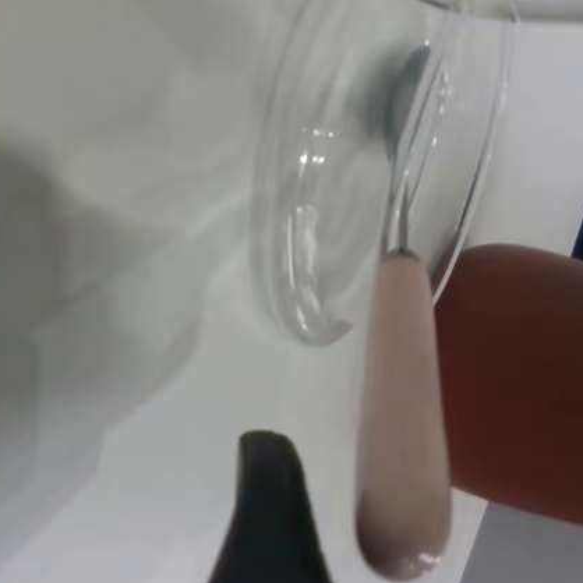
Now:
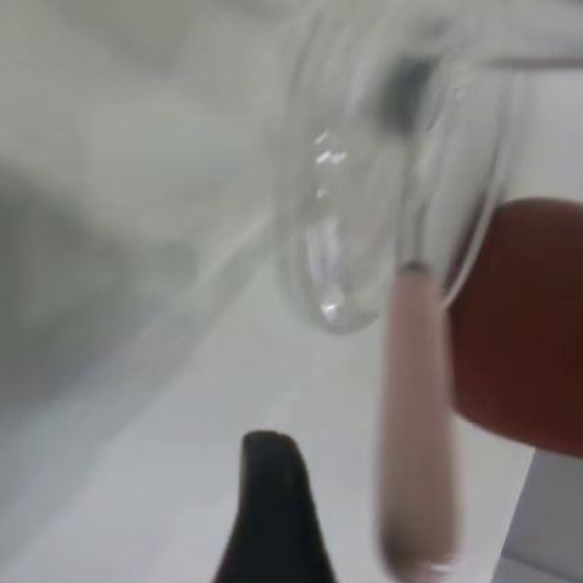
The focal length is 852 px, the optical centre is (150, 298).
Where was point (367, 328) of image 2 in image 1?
[340, 340]
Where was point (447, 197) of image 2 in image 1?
[421, 221]
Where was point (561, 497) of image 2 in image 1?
[506, 573]
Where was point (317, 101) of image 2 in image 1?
[305, 79]
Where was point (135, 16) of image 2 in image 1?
out of view
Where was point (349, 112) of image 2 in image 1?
[335, 101]
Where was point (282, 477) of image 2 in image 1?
on the gripper
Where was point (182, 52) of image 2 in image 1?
out of view
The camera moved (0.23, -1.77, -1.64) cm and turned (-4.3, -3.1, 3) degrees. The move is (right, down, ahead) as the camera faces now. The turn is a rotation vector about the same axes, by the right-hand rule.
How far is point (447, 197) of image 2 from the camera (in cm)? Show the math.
Same point in image 1: (421, 221)
Lens distortion: small
Corrected for the turn = (421, 221) rotated by (4.3, 3.1, -3) degrees = (470, 138)
Disparity in y = 138 − 197 = -59 px
Pixels from centre = 138 − 298 = -160 px
Depth = (focal length × move down − pixels from centre × move ahead) ÷ disparity = (852 × (-1.77) − (-160) × (-1.64)) ÷ (-59) = (-1508.04 − 262.4) ÷ (-59) = -1770.44 ÷ (-59) = 30.0 cm
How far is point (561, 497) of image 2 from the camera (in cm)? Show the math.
Same point in image 1: (506, 573)
Lens distortion: small
Corrected for the turn = (506, 573) rotated by (4.3, 3.1, -3) degrees = (566, 490)
Disparity in y = 490 − 497 = -7 px, too small to triangulate
Estimated depth ≈ 155.4 cm
